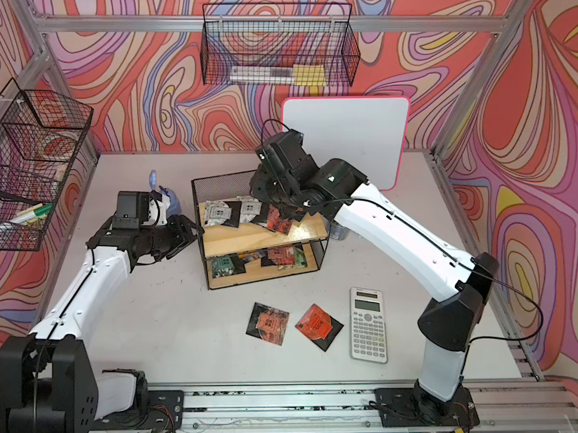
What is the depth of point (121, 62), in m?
1.009
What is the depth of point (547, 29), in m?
0.808
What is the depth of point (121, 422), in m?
0.684
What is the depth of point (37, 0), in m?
0.876
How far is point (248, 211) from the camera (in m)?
0.860
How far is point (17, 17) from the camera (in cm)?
86.5
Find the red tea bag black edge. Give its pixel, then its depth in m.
(267, 323), 0.859 m
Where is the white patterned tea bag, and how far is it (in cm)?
(216, 212), 86.1 cm
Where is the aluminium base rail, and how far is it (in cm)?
(226, 428), 73.1 cm
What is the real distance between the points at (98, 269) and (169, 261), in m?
0.269
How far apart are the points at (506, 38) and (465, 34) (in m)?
0.093
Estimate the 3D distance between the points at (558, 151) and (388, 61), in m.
0.462
